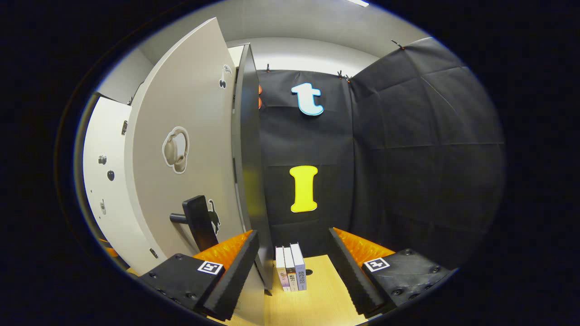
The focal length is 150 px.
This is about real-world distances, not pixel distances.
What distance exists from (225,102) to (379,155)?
29.98 inches

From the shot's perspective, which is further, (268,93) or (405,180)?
(268,93)

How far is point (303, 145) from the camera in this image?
0.82 meters

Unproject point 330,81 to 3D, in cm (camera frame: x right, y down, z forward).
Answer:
(29.4, -71.8, 87.6)

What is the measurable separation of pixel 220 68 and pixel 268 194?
694mm

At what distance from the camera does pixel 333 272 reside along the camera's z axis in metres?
0.51

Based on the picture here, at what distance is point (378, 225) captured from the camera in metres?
0.65

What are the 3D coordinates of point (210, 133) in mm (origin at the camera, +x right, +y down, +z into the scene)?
(-128, -60, 201)

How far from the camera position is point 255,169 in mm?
452

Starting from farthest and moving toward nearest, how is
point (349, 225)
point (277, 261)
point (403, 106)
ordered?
point (349, 225)
point (403, 106)
point (277, 261)

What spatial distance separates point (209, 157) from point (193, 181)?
6.0 cm

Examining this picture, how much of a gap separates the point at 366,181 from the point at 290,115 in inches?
25.27

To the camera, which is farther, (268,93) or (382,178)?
(268,93)

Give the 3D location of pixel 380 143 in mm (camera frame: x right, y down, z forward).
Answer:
(487, -141, 669)

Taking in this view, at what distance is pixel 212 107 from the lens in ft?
0.65

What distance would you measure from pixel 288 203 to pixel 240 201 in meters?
0.52

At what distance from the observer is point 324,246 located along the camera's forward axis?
842 millimetres

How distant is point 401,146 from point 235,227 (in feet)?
2.44

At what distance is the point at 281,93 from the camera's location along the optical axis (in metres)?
0.81

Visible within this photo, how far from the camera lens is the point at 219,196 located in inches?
8.57

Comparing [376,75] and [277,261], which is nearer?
[277,261]

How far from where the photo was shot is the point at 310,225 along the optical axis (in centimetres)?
81.8

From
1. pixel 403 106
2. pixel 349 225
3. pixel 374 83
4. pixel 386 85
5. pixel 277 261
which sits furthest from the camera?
pixel 349 225
